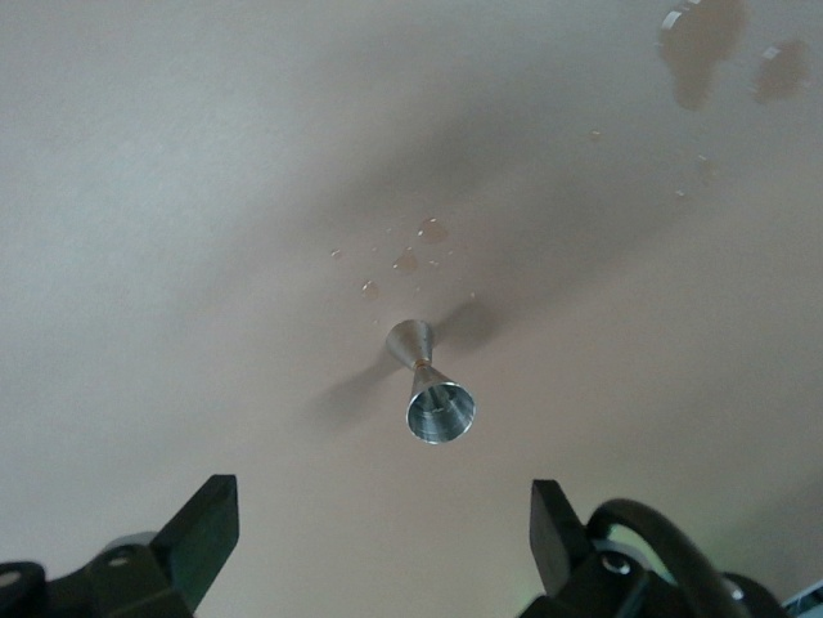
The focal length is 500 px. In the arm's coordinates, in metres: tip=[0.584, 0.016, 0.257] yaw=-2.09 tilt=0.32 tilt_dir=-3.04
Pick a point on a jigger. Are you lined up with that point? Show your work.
Jigger: pixel (441, 408)
Spot straight below the gripper: (341, 282)
Offset right in the picture ≈ 0.063 m
Offset up in the picture ≈ -0.076 m
Picture right, in the arm's axes = (cos(yaw), sin(yaw)) = (cos(-2.09), sin(-2.09)) = (-0.496, -0.868)
Picture up, in the arm's axes = (-sin(yaw), cos(yaw)) = (0.868, -0.496)
Move = offset right × picture right + offset up × picture up = 0.063 × (-0.496, -0.868) + (-0.076) × (0.868, -0.496) = (-0.097, -0.017) m
New position = tip + move = (0.584, 0.016) + (-0.097, -0.017) = (0.487, -0.001) m
Distance to move = √((-0.097)² + (-0.017)²) = 0.098 m
Lined up (within 0.02 m)? 0.098 ≥ 0.02, so no
